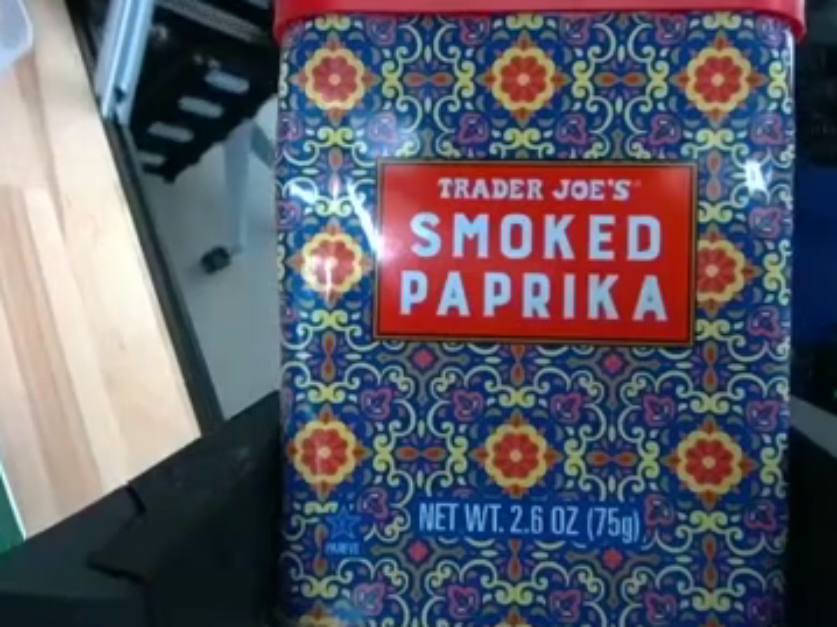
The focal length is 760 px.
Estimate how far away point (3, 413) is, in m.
0.35
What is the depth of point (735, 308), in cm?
8.6
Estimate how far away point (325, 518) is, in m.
0.09
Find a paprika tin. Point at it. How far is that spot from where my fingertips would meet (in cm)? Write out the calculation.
Where the fingertips would meet: at (512, 419), depth ≈ 11.0 cm
Paprika tin: at (537, 124), depth ≈ 8.8 cm
Ahead = object depth - fingertip depth = 8.8 - 11.0 = -2.2 cm
Right of the fingertips ≈ 0.1 cm
Down from the fingertips ≈ -3.8 cm
Straight-line distance = sqrt(ahead^2 + right^2 + down^2) = sqrt((-2.2)^2 + 0.1^2 + (-3.8)^2) = 4.4 cm
